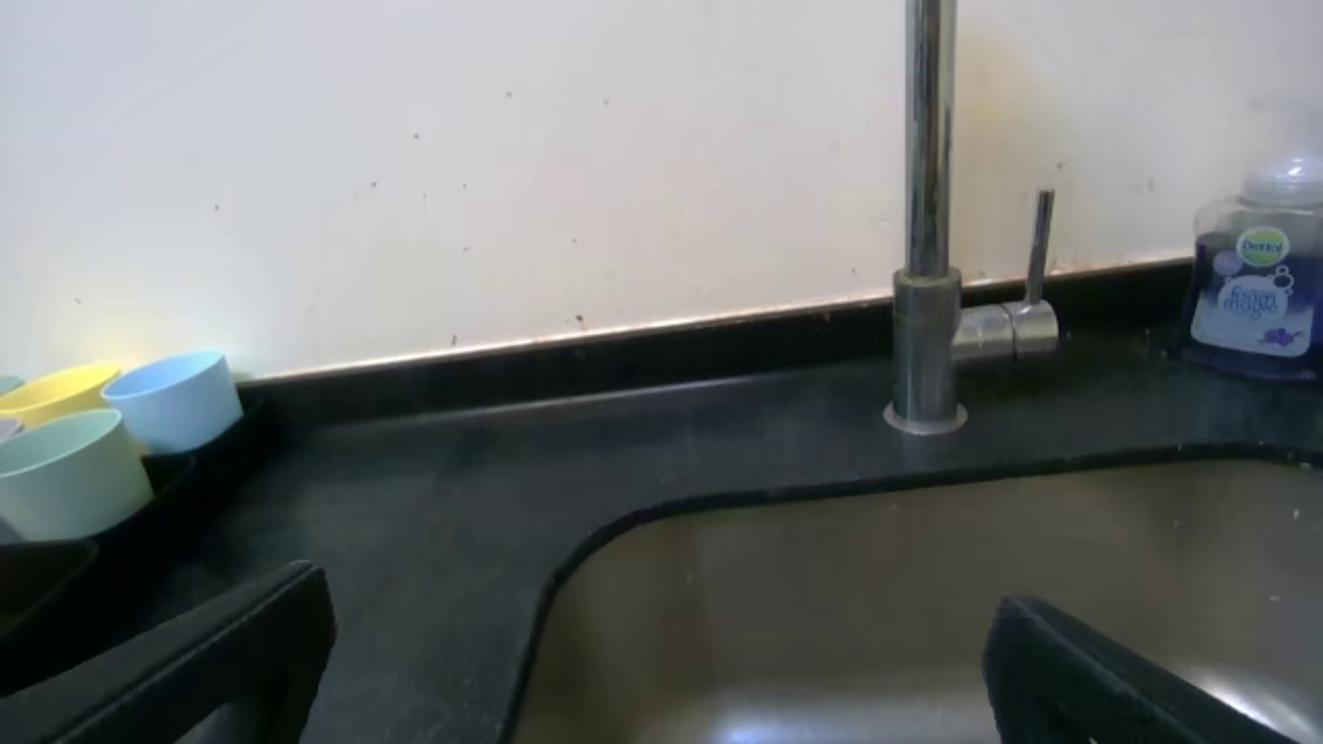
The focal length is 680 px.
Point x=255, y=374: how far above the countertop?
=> 4.6 centimetres
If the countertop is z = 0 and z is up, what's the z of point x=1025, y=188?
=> 10.5 centimetres
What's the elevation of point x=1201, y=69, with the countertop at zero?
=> 16.1 centimetres
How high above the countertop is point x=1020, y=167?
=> 11.8 centimetres
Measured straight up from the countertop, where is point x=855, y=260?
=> 7.1 centimetres
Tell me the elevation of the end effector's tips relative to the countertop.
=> 16.2 centimetres
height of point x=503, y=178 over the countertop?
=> 16.2 centimetres
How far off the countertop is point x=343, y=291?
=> 10.1 centimetres
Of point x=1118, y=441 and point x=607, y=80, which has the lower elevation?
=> point x=1118, y=441
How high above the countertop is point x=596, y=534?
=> 0.0 centimetres
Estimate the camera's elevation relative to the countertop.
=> 23.7 centimetres
